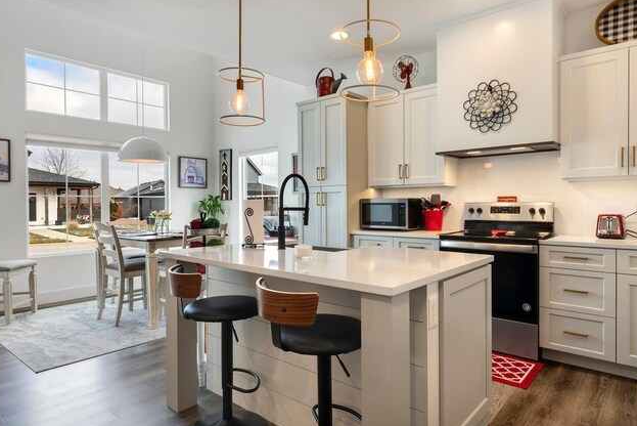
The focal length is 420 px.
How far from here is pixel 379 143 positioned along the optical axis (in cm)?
428

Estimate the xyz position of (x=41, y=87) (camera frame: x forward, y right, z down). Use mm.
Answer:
(5053, -3320, -1500)

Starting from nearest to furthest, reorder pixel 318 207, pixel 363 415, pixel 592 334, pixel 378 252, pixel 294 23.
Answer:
pixel 363 415 < pixel 378 252 < pixel 592 334 < pixel 294 23 < pixel 318 207

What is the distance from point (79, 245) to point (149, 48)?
2.89 meters

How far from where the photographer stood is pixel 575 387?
2715mm

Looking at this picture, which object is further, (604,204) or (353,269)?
(604,204)

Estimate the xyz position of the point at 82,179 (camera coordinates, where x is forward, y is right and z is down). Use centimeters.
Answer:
(544, -305, -43)

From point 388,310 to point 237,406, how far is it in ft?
5.00

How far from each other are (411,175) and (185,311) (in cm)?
267

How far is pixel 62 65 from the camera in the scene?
17.2 ft

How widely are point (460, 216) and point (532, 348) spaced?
1350mm

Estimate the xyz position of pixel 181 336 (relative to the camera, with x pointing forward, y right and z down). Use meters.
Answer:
(2.42, -0.79, 0.71)

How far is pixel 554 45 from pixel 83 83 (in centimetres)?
530

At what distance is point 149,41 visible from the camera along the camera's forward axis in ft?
19.6

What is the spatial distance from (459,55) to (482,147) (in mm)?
810

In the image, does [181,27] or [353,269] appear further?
[181,27]

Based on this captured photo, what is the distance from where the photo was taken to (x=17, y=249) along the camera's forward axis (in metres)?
4.81

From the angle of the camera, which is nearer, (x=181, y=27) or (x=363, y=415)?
(x=363, y=415)

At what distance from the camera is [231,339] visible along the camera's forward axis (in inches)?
82.3

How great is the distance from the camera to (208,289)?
2674 mm

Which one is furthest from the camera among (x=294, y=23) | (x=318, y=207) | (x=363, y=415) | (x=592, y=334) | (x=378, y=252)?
(x=318, y=207)

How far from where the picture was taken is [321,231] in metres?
4.35

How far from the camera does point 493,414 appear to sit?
238cm
